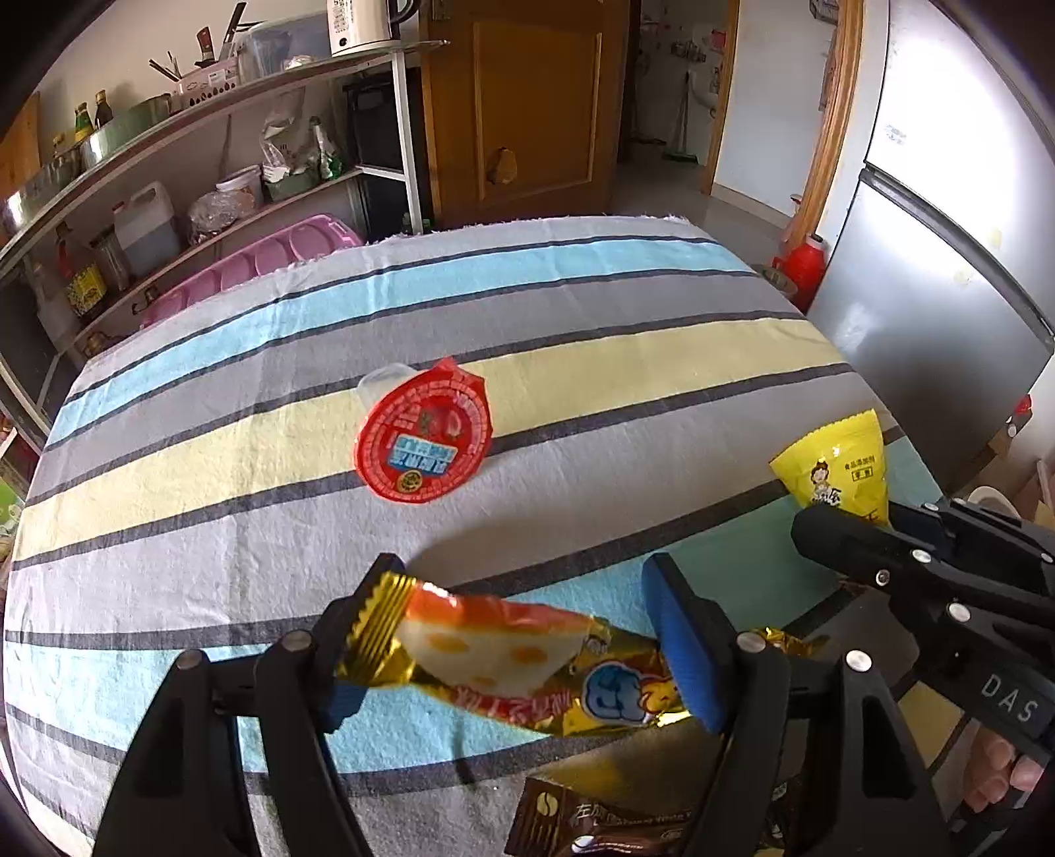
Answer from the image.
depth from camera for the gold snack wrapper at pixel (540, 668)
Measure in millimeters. 86 millimeters.
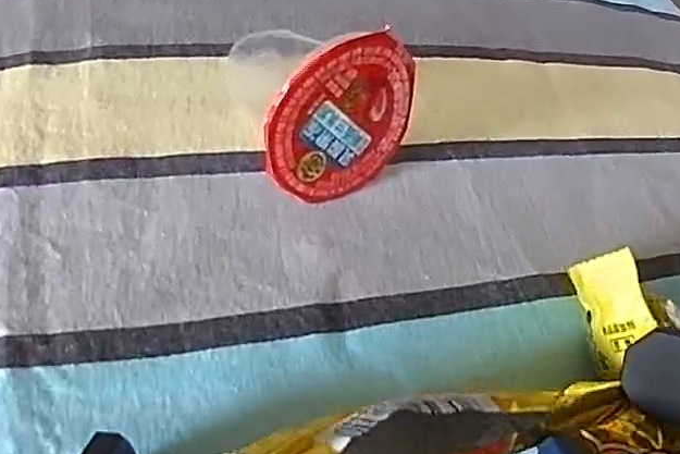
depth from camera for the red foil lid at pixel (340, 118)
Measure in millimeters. 160 millimeters.
